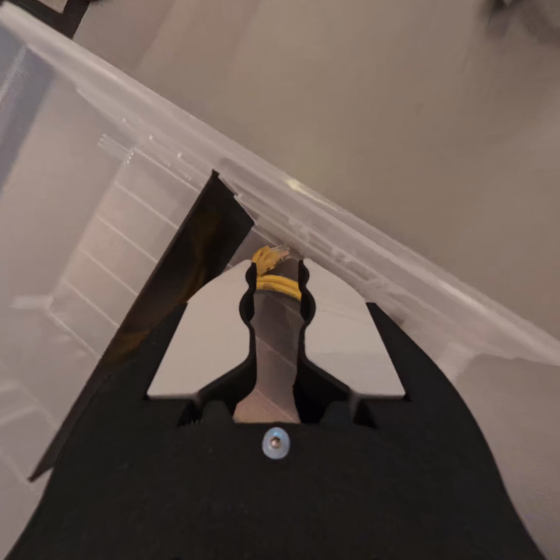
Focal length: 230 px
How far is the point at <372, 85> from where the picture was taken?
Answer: Its depth is about 0.169 m.
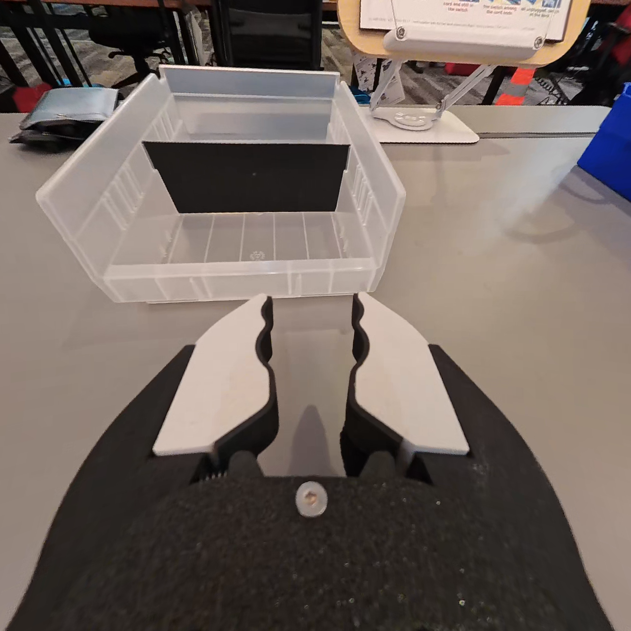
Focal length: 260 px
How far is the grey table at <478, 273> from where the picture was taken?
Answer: Its depth is about 0.275 m.
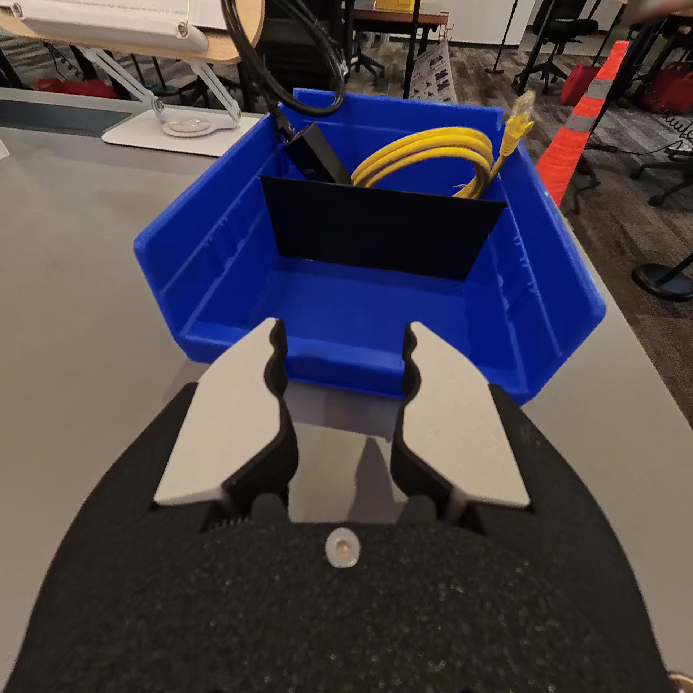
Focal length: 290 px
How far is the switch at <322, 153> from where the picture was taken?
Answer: Its depth is about 0.243 m.
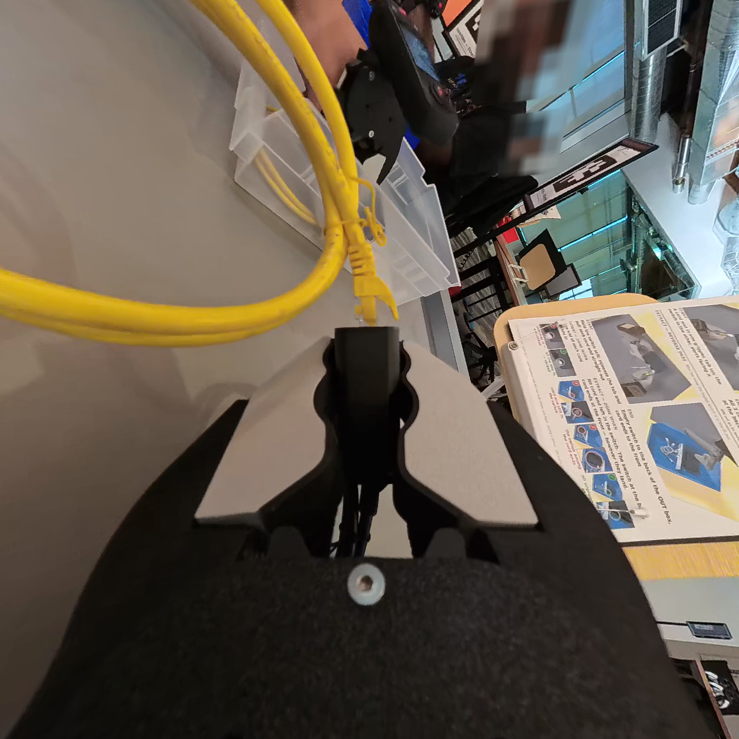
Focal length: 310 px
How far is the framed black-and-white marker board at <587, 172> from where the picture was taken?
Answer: Its depth is about 0.920 m.
